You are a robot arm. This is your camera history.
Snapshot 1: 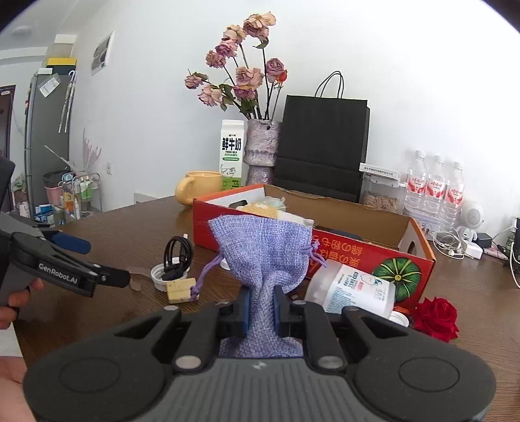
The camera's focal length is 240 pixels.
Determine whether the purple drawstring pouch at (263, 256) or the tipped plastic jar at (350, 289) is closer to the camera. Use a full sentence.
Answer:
When the purple drawstring pouch at (263, 256) and the tipped plastic jar at (350, 289) are compared by distance to the camera, the closer is the purple drawstring pouch.
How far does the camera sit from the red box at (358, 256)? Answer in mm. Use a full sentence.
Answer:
The z-distance from the camera to the red box at (358, 256) is 252 mm.
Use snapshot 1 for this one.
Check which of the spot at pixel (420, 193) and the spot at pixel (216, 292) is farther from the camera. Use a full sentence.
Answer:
Ranking the spot at pixel (420, 193) and the spot at pixel (216, 292) by depth, the farther comes out as the spot at pixel (420, 193).
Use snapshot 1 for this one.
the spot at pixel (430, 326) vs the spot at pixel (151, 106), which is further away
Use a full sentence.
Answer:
From the camera's viewpoint, the farther of the spot at pixel (430, 326) and the spot at pixel (151, 106) is the spot at pixel (151, 106).
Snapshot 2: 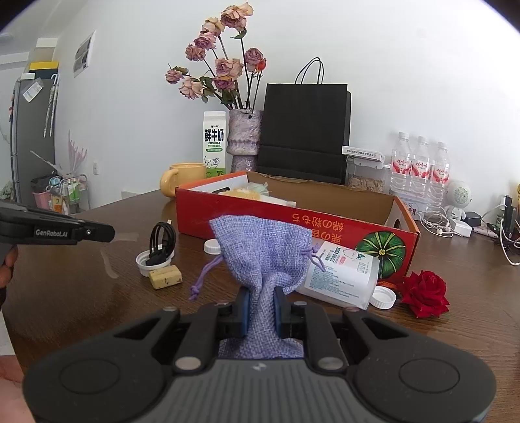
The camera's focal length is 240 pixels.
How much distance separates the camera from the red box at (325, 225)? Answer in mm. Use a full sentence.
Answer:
The distance from the camera to the red box at (325, 225) comes out to 262 mm.
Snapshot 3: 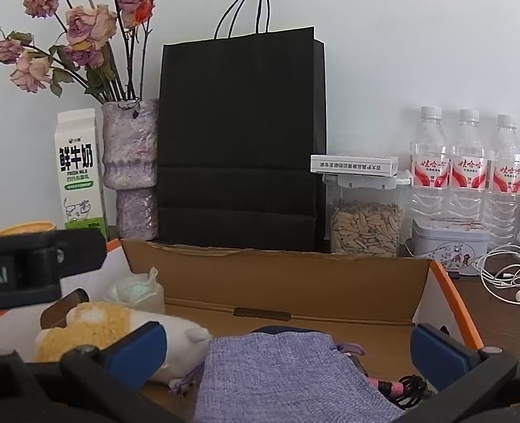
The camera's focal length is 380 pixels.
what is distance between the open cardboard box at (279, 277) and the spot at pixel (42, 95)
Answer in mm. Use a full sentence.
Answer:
The open cardboard box at (279, 277) and the spot at pixel (42, 95) are 782 mm apart.
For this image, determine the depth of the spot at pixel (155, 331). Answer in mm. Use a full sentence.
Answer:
By my estimate, the spot at pixel (155, 331) is 119 mm from the camera.
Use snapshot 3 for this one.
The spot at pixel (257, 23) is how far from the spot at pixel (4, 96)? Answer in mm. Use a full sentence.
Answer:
The actual distance between the spot at pixel (4, 96) and the spot at pixel (257, 23) is close to 749 mm.
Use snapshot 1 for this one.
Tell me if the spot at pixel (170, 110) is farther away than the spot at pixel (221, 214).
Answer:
Yes
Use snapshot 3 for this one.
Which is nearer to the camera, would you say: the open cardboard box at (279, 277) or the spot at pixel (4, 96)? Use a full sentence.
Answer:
In the depth comparison of the open cardboard box at (279, 277) and the spot at pixel (4, 96), the closer one is the open cardboard box at (279, 277).
